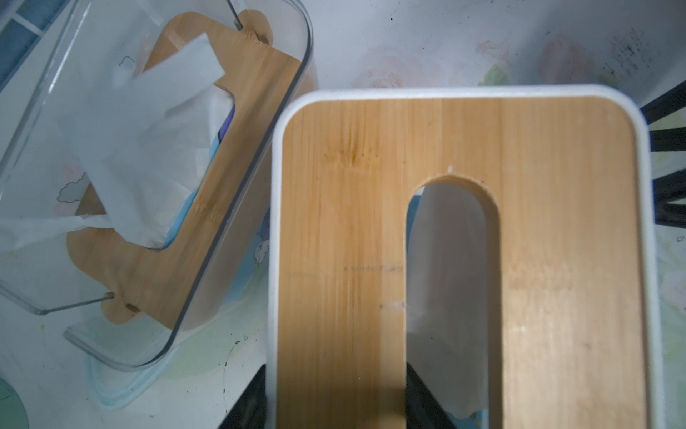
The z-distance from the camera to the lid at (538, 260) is 78 millimeters.
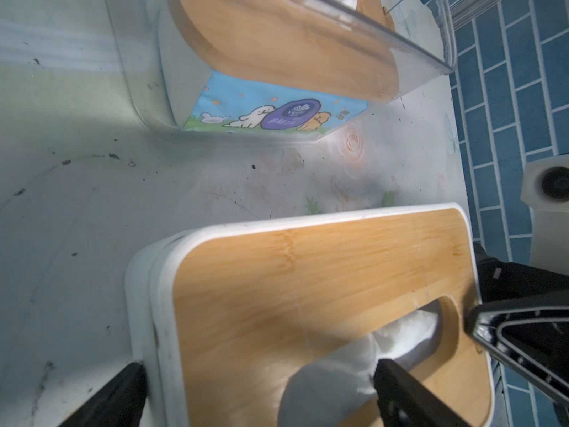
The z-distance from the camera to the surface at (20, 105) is 101 millimeters.
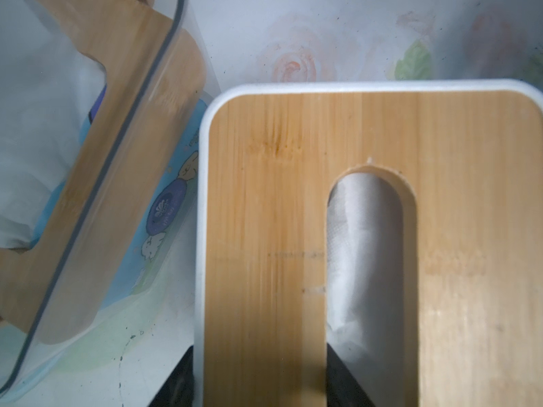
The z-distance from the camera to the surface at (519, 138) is 85 millimeters.
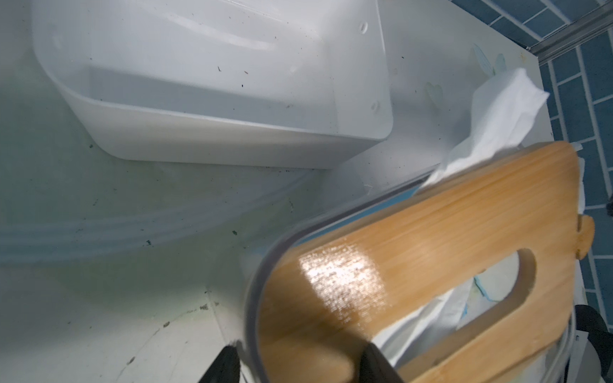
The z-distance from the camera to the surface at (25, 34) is 130 millimeters.
